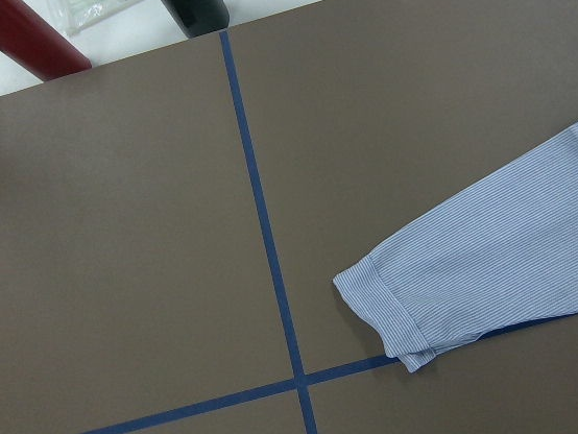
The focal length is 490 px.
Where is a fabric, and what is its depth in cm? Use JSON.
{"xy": [559, 234], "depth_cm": 47.1}
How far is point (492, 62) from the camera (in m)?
0.523
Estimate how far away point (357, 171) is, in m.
0.508
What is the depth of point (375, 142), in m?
0.514
